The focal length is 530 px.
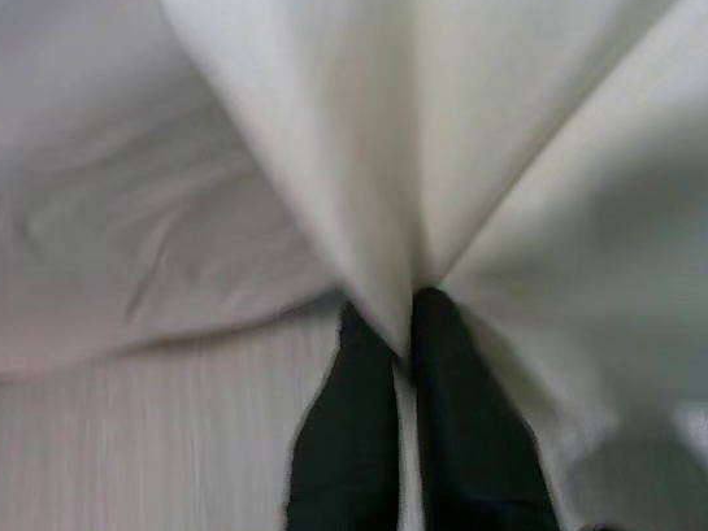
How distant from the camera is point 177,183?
0.211m

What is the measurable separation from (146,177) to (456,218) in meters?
0.156

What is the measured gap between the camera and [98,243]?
0.251 m

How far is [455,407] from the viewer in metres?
0.067

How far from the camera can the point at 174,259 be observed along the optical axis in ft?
0.894

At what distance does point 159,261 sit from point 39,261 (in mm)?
57

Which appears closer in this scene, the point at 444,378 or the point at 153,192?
the point at 444,378

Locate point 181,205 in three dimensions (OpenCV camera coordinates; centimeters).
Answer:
(-7.3, -2.5, 22.6)

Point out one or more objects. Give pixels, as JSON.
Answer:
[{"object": "blanket", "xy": [369, 138]}]

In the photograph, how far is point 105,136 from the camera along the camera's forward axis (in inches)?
7.17

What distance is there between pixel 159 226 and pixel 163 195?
0.088 feet

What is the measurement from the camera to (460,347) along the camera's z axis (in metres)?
0.076

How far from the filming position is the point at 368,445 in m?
0.065

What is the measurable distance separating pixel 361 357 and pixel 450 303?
0.062ft

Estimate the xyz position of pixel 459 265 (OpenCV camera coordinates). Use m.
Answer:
(0.019, 0.000, 0.094)

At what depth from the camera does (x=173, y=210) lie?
23.0cm
